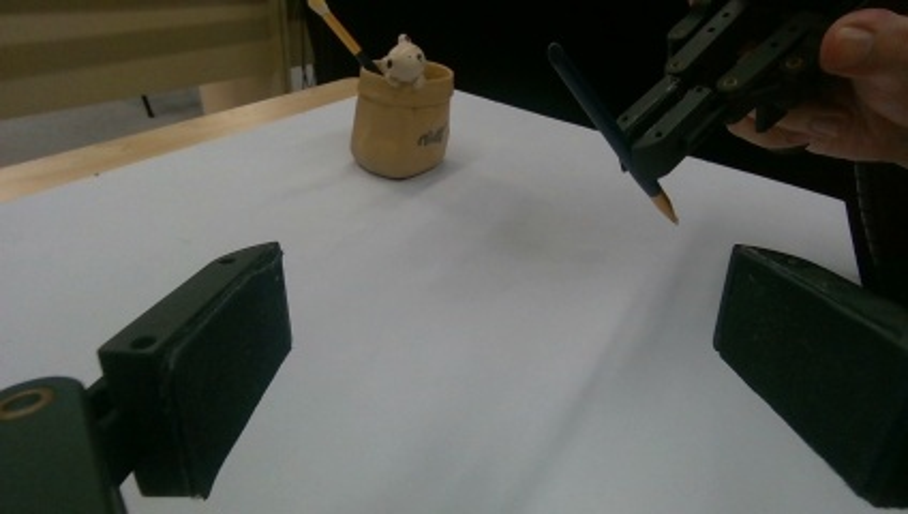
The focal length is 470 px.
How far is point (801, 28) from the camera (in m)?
0.19
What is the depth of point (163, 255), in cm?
26.9
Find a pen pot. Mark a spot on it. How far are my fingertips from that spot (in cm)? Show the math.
Where the fingertips would meet: pixel (496, 283), depth ≈ 11.2 cm
Pen pot: pixel (401, 121), depth ≈ 34.9 cm
Forward = object depth − fingertip depth = 34.9 − 11.2 = 23.7 cm
Right of the fingertips ≈ -4.8 cm
Down from the fingertips ≈ -10.8 cm
Distance = √(forward² + right² + down²) = √(23.7² + (-4.8)² + (-10.8)²) = 26.5 cm
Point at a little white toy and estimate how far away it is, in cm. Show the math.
Position in the image: (405, 58)
Opposite edges: (403, 35), (403, 82)
Apparent span = 82 − 35 = 47 px
Real span ≈ 3.3 cm
Distance from the camera = focal length × real span / apparent span = 470 × 3.3 / 47 = 33.0 cm
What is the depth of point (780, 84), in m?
0.19
